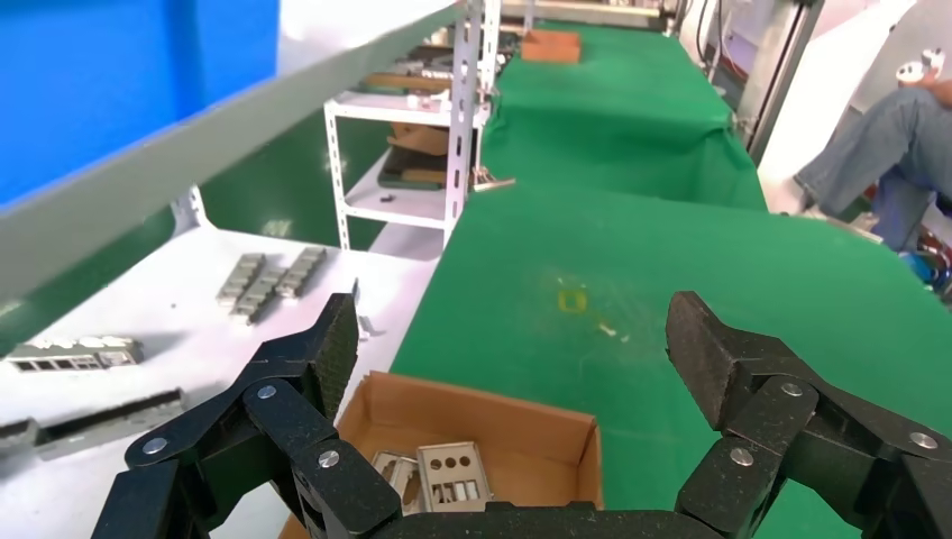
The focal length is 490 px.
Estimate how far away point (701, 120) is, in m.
1.183
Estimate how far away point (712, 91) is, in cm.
137.0
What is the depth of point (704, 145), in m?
1.209
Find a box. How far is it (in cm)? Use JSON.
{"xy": [550, 45], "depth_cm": 155.9}
